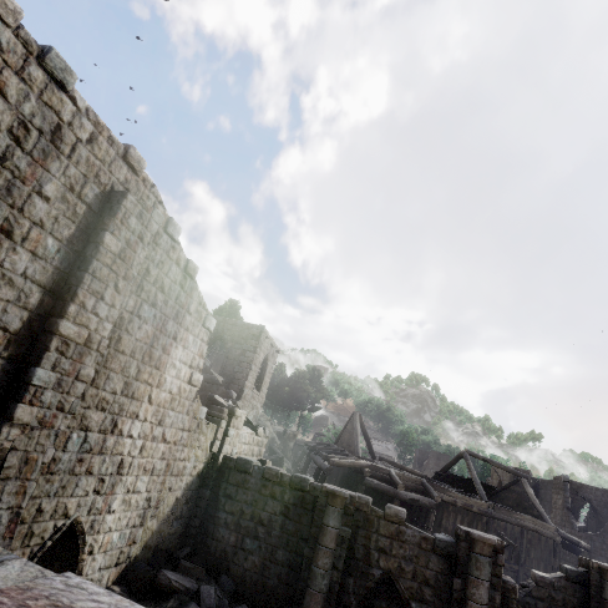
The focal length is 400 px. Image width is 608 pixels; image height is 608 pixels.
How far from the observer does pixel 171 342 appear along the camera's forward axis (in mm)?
11691

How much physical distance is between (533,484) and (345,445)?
3213 centimetres

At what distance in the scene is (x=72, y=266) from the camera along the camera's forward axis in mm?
8064

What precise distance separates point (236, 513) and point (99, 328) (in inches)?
376

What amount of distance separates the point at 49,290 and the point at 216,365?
46.2 metres

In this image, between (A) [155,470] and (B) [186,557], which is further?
(B) [186,557]

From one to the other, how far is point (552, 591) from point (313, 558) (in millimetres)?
10131

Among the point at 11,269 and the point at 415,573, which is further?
the point at 415,573

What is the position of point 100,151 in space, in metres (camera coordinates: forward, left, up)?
(8.24, 4.25, 3.17)

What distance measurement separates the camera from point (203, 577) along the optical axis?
12.9 m

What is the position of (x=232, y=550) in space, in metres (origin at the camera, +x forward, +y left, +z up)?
(14.08, 2.56, -8.71)

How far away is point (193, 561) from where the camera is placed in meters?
13.7

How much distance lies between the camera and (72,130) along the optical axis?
24.9 feet

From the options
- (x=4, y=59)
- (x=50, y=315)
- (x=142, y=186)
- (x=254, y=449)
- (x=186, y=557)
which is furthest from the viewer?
(x=254, y=449)

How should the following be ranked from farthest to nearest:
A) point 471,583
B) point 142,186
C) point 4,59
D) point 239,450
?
point 239,450 > point 471,583 > point 142,186 > point 4,59

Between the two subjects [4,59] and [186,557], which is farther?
[186,557]

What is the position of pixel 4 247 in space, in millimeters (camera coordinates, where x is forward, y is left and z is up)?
(6728, 5112, 964)

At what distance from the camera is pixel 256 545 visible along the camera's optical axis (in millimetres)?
13988

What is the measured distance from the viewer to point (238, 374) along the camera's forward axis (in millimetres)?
28105

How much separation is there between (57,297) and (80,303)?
0.43 metres

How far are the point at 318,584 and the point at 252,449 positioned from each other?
24.2 ft

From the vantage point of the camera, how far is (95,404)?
30.3 feet

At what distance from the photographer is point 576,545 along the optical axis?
87.0 ft
